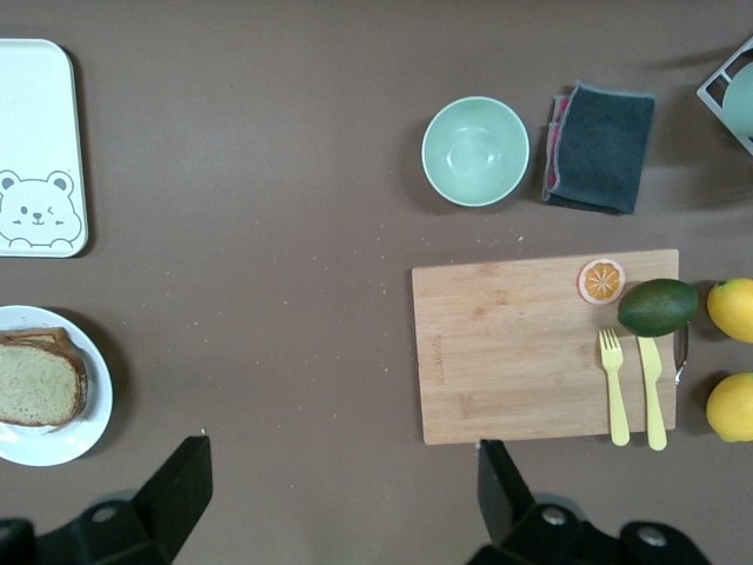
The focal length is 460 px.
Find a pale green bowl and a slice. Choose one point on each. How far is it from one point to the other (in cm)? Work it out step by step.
Pale green bowl: pixel (474, 152), depth ≈ 54.6 cm
Slice: pixel (602, 277), depth ≈ 55.9 cm
Offset in the image plane ≈ 22.0 cm
Depth offset = 55.9 - 54.6 = 1.3 cm
Total distance = sqrt(offset in the image plane^2 + depth offset^2) = sqrt(22.0^2 + 1.3^2) = 22.0 cm
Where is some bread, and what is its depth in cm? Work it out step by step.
Location: (42, 373)
Opposite edges: (43, 328), (43, 425)
Apparent size = 425 - 328 = 97 px
True size ≈ 12.3 cm
Distance = focal length * true size / apparent size = 460 * 12.3 / 97 = 58.3 cm
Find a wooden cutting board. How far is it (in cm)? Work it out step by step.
Location: (511, 370)
Opposite edges: (544, 259), (556, 436)
Apparent size = sqrt((556 - 544)^2 + (436 - 259)^2) = 177 px
True size ≈ 23.6 cm
Distance = focal length * true size / apparent size = 460 * 23.6 / 177 = 61.3 cm
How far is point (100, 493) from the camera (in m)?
0.659
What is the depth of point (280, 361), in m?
0.614
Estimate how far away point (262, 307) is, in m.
0.604
